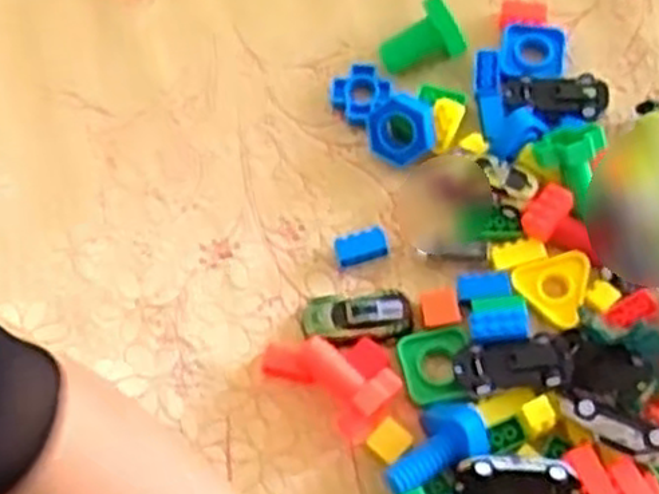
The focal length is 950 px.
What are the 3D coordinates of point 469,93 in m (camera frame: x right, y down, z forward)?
(0.094, -0.103, 0.632)

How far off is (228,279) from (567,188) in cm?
21.6

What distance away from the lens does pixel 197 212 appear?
61.2 centimetres

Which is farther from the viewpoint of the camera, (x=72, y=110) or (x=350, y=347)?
(x=72, y=110)

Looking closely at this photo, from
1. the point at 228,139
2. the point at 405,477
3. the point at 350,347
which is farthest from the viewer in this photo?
the point at 228,139

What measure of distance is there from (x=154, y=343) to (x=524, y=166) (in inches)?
9.93

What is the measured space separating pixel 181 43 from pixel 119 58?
44 millimetres

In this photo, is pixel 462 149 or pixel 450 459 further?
pixel 462 149

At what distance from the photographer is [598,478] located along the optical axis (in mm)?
513

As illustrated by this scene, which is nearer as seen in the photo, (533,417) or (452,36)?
(533,417)

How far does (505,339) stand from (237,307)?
16.5 centimetres

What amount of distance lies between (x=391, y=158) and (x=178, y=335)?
177 mm

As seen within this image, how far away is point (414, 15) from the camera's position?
646mm

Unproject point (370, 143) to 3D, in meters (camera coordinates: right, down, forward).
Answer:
(0.027, -0.068, 0.625)

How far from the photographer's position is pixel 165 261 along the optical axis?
1.965ft

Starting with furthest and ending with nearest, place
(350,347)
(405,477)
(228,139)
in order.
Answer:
(228,139), (350,347), (405,477)

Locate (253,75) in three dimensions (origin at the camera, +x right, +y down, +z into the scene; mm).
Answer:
(-52, -118, 652)

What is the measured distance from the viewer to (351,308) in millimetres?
567

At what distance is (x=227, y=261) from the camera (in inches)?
23.61

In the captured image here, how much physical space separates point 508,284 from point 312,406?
13.8 centimetres

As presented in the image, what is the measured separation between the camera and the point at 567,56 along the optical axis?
0.64 meters

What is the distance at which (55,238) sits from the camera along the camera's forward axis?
603mm

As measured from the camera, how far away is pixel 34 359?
0.961 ft
